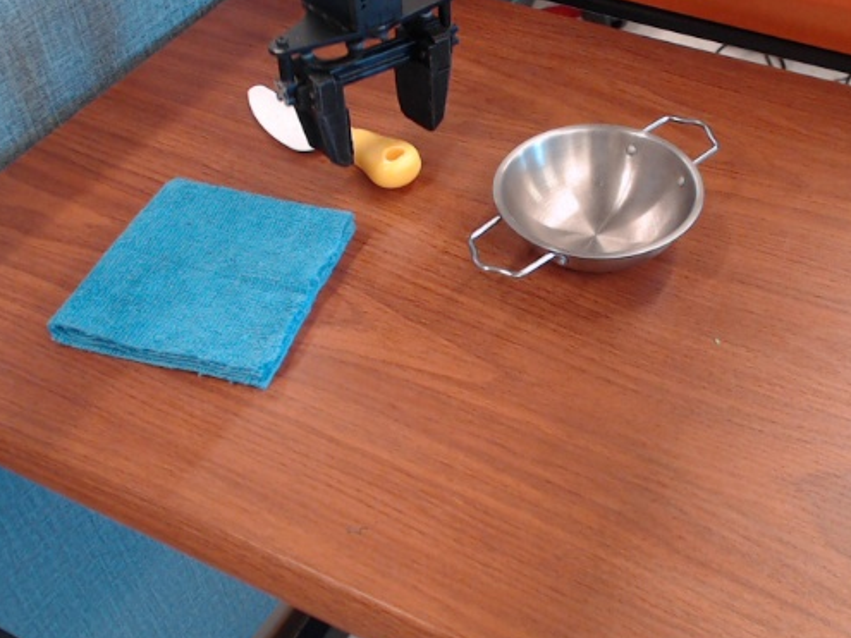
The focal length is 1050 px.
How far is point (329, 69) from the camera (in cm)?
48.3
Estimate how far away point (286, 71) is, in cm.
46.8
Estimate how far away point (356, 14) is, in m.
0.47
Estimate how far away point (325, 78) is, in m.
0.47
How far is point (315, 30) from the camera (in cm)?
47.4
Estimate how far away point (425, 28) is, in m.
0.51
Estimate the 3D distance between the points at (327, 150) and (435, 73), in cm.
6.7
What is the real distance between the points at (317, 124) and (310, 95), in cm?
1.5
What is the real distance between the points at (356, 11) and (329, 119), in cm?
5.1
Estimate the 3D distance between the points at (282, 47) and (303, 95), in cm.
2.6
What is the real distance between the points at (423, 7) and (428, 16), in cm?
1.7
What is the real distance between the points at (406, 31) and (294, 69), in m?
0.07
